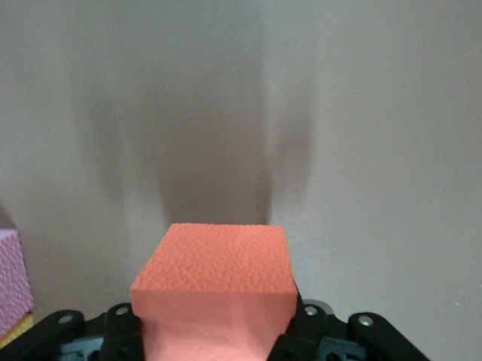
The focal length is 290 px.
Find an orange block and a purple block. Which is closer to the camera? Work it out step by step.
Orange block: pixel (215, 292), depth: about 10.1 cm
Purple block: pixel (16, 292), depth: about 19.6 cm
Compare the depths: 10.1 < 19.6
Closer: orange block
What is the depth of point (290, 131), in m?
0.18
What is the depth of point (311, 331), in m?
0.10
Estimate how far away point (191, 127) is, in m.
0.18
